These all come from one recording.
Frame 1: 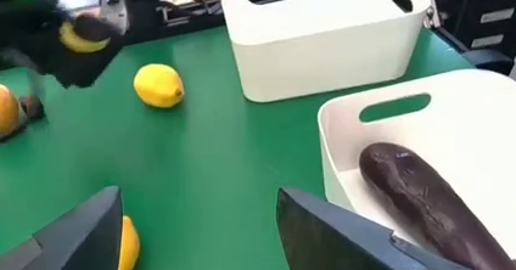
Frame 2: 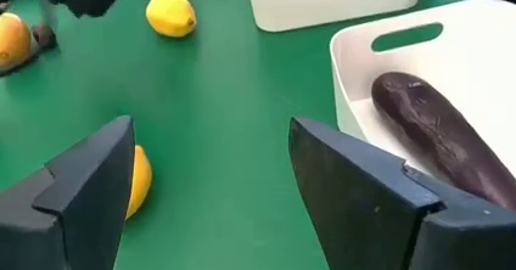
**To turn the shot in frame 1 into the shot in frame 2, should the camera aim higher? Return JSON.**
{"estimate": "no"}

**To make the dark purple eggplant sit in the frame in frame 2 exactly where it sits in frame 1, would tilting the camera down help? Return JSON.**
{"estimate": "no"}

